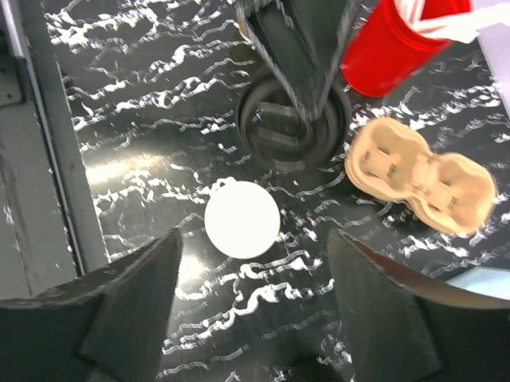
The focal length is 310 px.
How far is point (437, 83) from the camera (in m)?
0.54
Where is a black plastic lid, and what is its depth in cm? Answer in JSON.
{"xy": [284, 142], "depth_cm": 24.1}
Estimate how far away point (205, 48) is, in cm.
49.0
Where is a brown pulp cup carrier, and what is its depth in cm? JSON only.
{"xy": [449, 190], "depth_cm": 47.8}
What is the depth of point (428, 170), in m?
0.43
